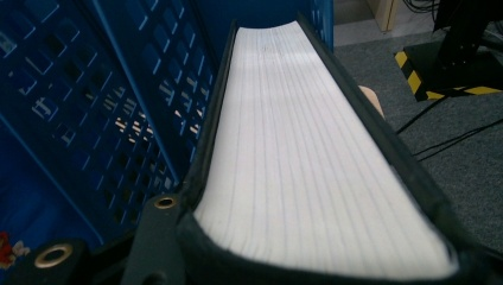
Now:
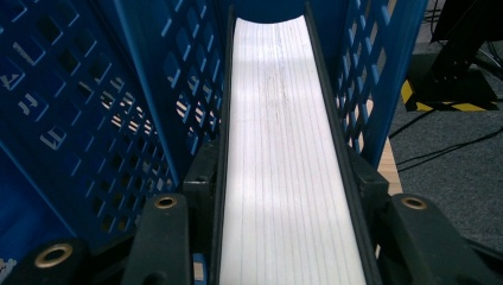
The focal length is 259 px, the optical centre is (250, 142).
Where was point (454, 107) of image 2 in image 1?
[467, 92]
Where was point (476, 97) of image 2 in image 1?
[489, 79]
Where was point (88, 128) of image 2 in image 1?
[94, 129]
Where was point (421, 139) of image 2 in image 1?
[436, 128]
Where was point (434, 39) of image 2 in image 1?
[437, 27]
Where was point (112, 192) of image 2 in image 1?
[121, 187]
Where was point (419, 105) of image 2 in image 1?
[429, 94]
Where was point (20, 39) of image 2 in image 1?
[30, 54]
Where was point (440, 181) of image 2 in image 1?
[461, 168]
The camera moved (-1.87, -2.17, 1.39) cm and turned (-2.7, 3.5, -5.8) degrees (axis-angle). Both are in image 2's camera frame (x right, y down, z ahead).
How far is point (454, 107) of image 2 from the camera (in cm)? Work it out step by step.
In image 1: (467, 92)
Lens distortion: small
With the camera's turn undone = (467, 92) rotated by (2.7, -3.5, 5.8) degrees = (447, 103)
Parallax in x = 447 - 454 = -7 px, too small to triangulate
Estimated depth: about 106.2 cm
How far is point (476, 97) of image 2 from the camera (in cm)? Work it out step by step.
In image 1: (489, 79)
Lens distortion: small
With the camera's turn undone = (489, 79) rotated by (2.7, -3.5, 5.8) degrees = (469, 92)
Parallax in x = 469 - 476 = -7 px, too small to triangulate
Estimated depth: about 105.2 cm
